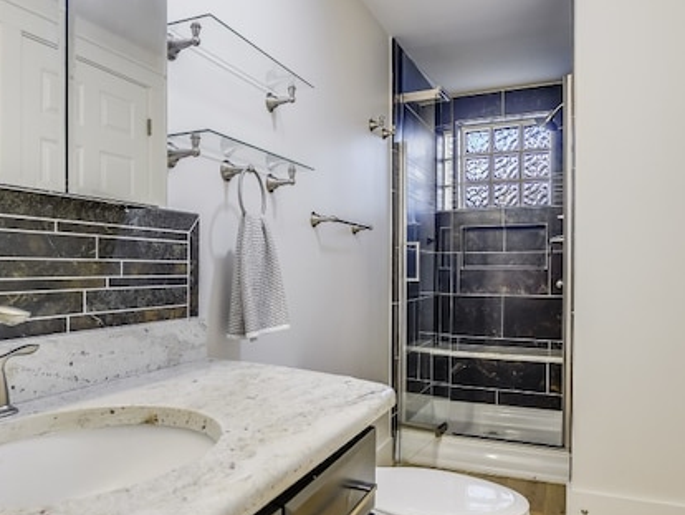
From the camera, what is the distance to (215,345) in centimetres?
151

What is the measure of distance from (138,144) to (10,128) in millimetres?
315

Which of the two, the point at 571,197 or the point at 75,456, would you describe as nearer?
the point at 75,456

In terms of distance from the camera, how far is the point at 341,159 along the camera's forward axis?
2.44 metres

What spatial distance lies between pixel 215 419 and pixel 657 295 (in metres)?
2.10

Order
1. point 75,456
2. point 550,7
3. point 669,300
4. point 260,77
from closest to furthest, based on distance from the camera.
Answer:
point 75,456, point 260,77, point 669,300, point 550,7

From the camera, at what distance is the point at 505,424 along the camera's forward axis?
11.7 ft

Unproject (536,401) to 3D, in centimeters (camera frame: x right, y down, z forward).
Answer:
(121, 91, 359)

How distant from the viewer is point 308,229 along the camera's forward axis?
2.11 m

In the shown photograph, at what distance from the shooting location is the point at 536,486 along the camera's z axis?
282 cm

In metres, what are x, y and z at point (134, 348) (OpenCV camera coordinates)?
(-0.44, 0.19, 1.13)

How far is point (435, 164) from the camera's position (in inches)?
148

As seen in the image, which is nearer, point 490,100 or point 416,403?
point 416,403

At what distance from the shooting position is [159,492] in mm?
556

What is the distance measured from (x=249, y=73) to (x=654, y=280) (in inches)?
70.8

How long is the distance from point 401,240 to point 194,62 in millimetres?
1818

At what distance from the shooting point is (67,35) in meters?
1.03

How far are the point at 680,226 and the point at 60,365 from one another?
2306mm

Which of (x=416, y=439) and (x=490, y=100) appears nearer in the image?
(x=416, y=439)

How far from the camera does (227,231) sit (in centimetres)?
158

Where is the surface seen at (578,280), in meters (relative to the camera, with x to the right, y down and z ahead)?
(0.99, 0.10, 2.43)

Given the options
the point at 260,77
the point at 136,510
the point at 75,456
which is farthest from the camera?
the point at 260,77

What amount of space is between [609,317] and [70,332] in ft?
7.00
